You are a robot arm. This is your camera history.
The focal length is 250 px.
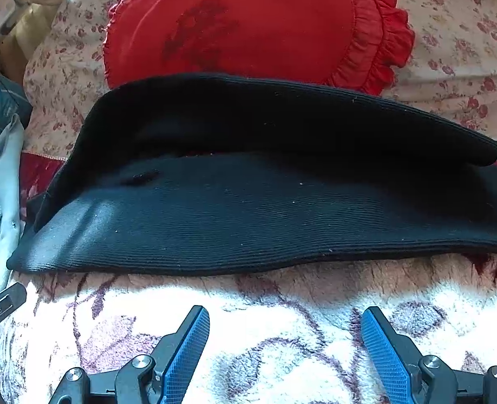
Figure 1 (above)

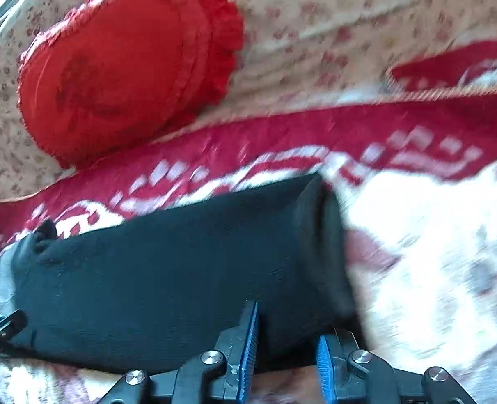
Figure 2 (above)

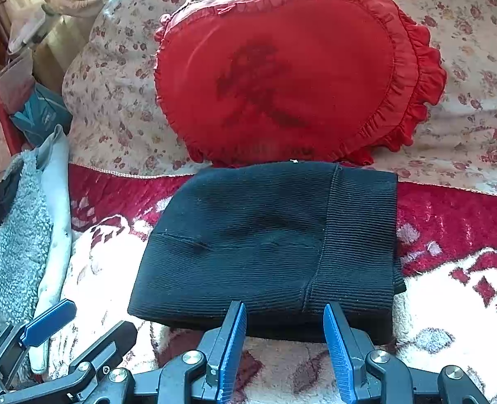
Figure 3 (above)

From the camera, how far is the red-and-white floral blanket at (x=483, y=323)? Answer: 4.3 in
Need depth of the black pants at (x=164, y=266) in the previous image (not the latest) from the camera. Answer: 6.5 in
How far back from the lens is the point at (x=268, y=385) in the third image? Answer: 5.7 in
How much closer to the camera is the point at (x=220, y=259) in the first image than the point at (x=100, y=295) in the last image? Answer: 4.8 in
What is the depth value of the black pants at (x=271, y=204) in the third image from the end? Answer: 6.6 in
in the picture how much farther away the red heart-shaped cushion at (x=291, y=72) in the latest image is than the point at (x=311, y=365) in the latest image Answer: 5.0 in
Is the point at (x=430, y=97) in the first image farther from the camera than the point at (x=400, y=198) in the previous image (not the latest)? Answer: Yep
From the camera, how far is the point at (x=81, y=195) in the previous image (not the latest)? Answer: 11.5 in
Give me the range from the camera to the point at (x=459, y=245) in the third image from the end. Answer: 4.2 in
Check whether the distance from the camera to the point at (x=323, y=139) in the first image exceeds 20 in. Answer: Nope
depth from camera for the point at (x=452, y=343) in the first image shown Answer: 3.2 in
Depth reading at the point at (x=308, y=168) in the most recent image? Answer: 7.9 in
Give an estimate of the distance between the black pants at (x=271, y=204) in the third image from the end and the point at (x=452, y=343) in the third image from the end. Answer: 5.5 in
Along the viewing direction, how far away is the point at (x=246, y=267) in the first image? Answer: 5.5 in
